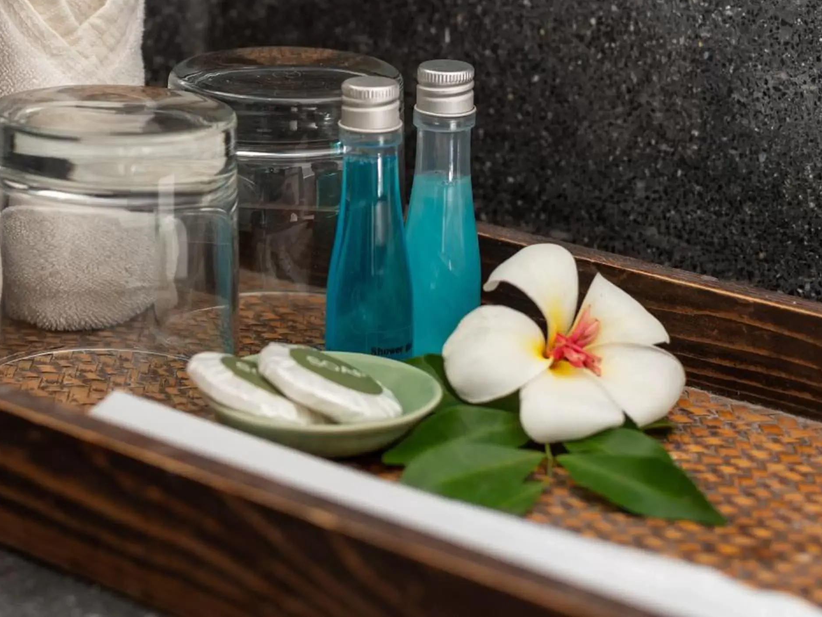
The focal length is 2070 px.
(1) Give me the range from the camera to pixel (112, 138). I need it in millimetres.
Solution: approximately 633 mm
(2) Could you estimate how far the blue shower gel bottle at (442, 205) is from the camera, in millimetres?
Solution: approximately 675 mm
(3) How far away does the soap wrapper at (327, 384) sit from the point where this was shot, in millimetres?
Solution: approximately 616 mm
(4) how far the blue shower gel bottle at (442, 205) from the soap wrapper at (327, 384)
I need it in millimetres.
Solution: approximately 88 mm
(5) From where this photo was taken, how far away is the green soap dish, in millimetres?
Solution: approximately 609 mm
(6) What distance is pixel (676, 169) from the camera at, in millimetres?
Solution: approximately 767 mm
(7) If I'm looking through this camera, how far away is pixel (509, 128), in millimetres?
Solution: approximately 817 mm
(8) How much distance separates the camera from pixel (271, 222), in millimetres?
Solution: approximately 737 mm
